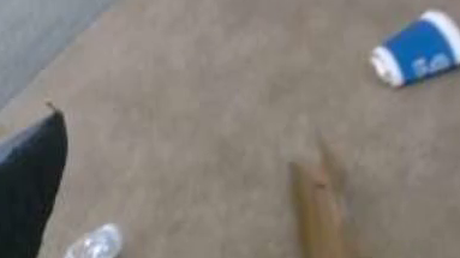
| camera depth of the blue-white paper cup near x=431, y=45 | 812mm |
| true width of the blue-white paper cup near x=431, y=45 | 76mm |
